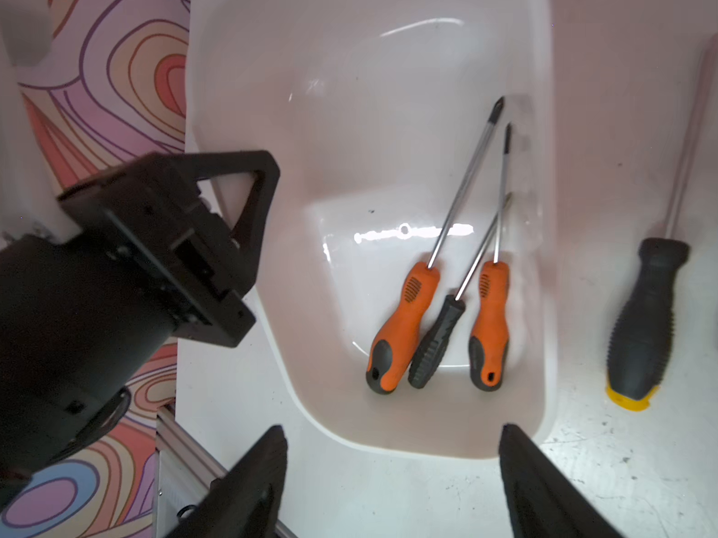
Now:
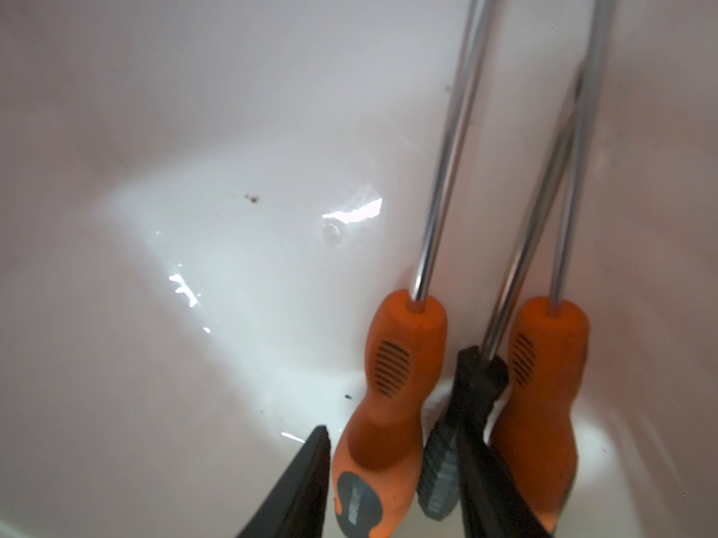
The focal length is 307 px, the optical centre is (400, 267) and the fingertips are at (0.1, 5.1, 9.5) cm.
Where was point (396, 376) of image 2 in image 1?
[414, 292]
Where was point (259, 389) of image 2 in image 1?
[345, 316]
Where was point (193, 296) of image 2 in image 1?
[328, 255]
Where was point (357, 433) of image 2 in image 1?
[389, 321]
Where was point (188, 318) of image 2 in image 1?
[324, 266]
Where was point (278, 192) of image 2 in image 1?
[384, 209]
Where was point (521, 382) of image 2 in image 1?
[484, 296]
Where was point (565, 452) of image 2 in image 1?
[503, 331]
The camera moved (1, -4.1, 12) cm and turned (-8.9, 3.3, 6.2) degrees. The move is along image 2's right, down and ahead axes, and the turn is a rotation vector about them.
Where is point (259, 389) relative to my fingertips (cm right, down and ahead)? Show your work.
Same point in image 1: (345, 316)
Lens distortion: small
With the camera's turn undone = (345, 316) rotated by (8.9, -3.3, -6.2) degrees = (331, 275)
Parallax in y = 275 - 389 = -114 px
Pixels from centre = 275 - 267 = 8 px
Depth = (focal length * move down - pixels from centre * move ahead) / parallax = (307 * (-4.1) - 8 * 12) / (-114) = (-1258.7 - 96) / (-114) = -1354.7 / (-114) = 11.9 cm
Right of the camera ~ -5.5 cm
Down from the camera ~ 4.4 cm
Offset = (right, down, depth) - fingertips = (-5.5, 4.4, 11.9) - (0.1, 5.1, 9.5) = (-5.6, -0.7, 2.4) cm
If I closed now, would that point be between the fingertips? no
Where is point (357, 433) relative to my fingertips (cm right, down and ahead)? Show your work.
Same point in image 1: (389, 321)
Lens distortion: small
With the camera's turn undone = (389, 321) rotated by (8.9, -3.3, -6.2) degrees = (375, 275)
Parallax in y = 275 - 433 = -158 px
Pixels from centre = 275 - 267 = 8 px
Depth = (focal length * move down - pixels from centre * move ahead) / parallax = (307 * (-4.1) - 8 * 12) / (-158) = (-1258.7 - 96) / (-158) = -1354.7 / (-158) = 8.6 cm
Right of the camera ~ -1.2 cm
Down from the camera ~ 4.4 cm
Offset = (right, down, depth) - fingertips = (-1.2, 4.4, 8.6) - (0.1, 5.1, 9.5) = (-1.3, -0.7, -0.9) cm
If I closed now, would that point be between the fingertips? maybe
